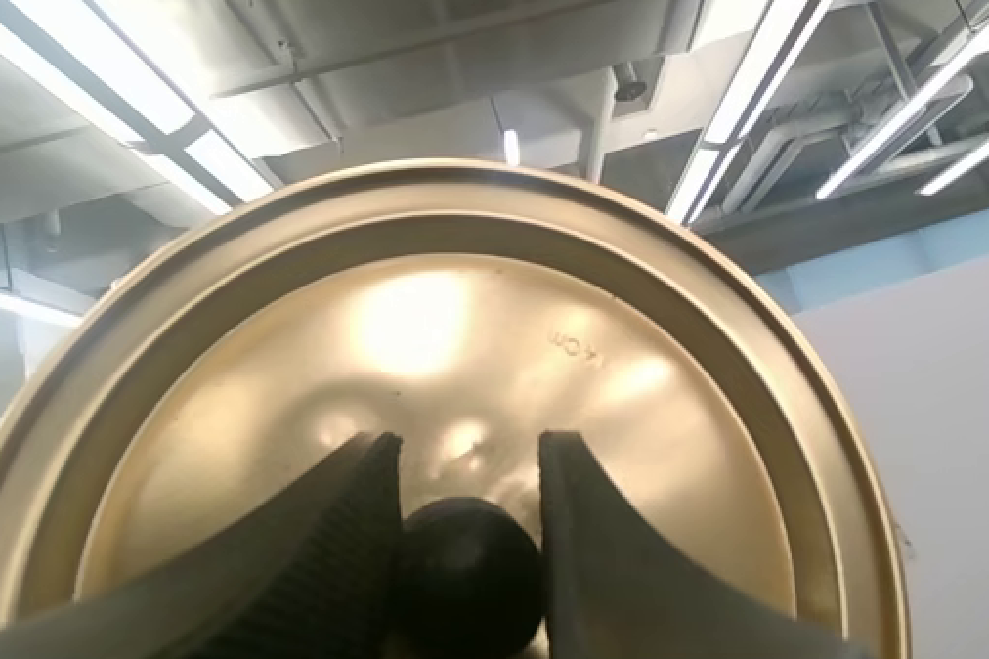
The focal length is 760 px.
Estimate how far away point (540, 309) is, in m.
0.153
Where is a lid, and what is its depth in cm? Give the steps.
Pixel: (466, 307)
Edge pixels: (18, 395), (857, 437)
Size in pixels = √((857 - 18)² + (437 - 395)²) = 840 px
Real size ≈ 15.4 cm
Distance from the camera = focal length × real size / size in pixels = 760 × 15.4 / 840 = 13.9 cm
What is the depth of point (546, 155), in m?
4.592
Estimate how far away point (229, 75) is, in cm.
214.2
